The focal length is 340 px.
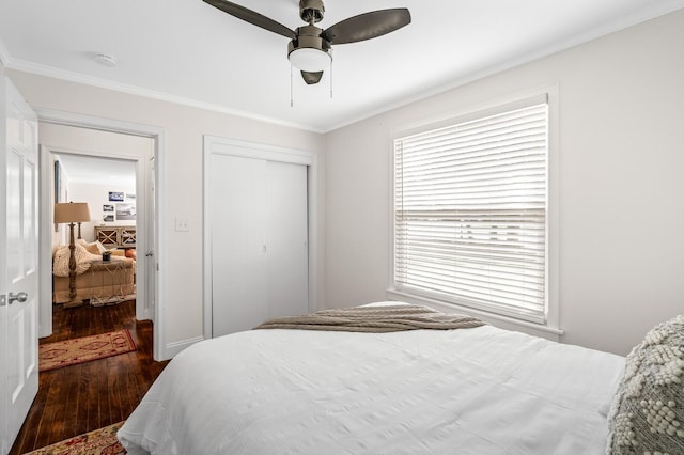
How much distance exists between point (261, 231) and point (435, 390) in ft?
9.82

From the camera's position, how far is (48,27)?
2041 millimetres

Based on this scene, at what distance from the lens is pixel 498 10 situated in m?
1.87

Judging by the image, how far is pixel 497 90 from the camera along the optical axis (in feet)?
8.43

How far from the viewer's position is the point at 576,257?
2.16 metres

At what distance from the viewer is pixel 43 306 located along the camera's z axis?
376 cm

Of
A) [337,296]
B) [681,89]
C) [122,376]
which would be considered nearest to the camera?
[681,89]

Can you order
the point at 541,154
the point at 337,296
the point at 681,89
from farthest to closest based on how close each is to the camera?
the point at 337,296, the point at 541,154, the point at 681,89

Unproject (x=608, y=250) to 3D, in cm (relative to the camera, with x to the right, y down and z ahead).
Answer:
(160, 14, 203)

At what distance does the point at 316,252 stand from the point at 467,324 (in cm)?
250

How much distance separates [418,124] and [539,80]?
1036mm

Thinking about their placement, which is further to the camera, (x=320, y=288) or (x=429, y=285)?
(x=320, y=288)

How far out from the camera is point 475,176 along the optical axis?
2.72 metres

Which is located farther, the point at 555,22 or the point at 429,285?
the point at 429,285

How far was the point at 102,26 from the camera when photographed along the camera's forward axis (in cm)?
203

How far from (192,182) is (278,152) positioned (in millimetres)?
1046

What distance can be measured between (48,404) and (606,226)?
3.92 meters

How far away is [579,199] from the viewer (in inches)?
84.1

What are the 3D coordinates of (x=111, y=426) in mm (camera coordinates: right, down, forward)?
(-1484, 1284, 2178)

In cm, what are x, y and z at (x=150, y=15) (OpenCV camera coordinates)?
(-109, -120, 192)

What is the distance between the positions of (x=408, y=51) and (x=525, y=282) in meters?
1.82

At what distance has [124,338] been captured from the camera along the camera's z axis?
12.5 feet

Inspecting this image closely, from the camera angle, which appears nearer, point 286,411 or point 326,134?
point 286,411
